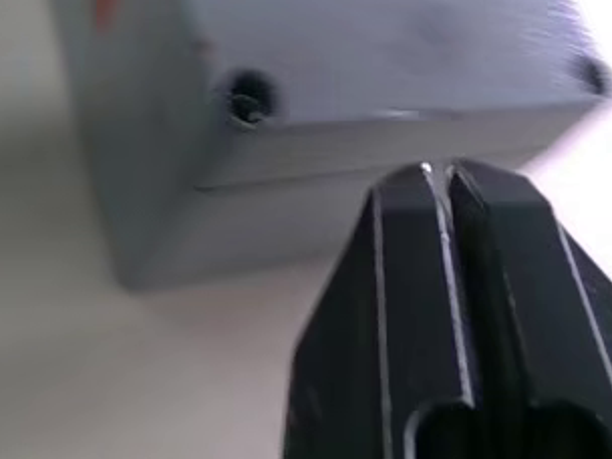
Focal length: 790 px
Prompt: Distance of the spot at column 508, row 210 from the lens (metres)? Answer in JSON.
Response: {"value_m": 0.083}

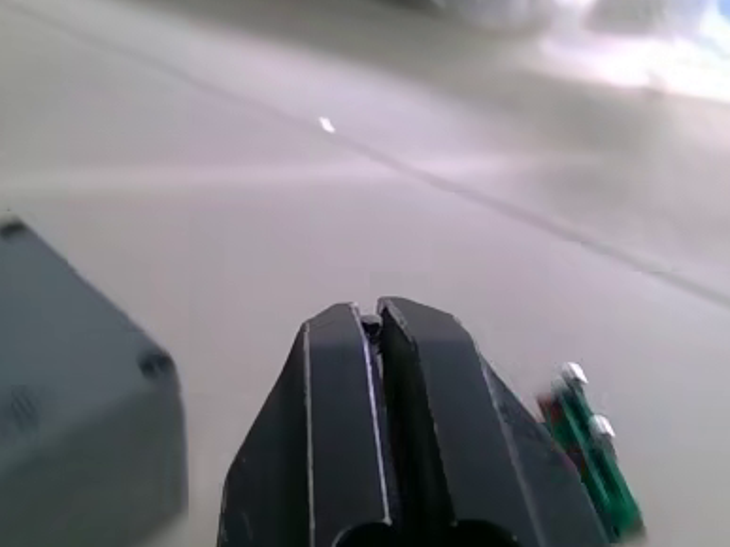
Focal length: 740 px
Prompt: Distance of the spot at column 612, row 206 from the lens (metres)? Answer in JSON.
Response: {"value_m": 0.319}

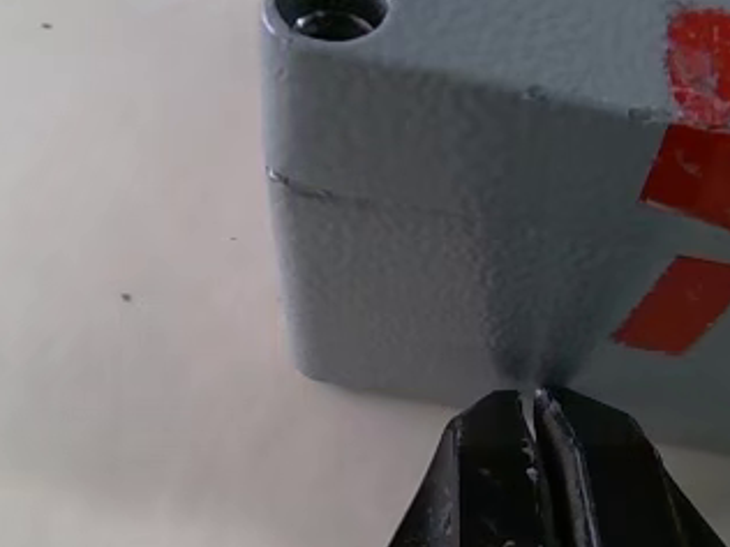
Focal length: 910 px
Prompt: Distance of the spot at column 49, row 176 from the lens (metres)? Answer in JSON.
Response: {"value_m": 0.125}

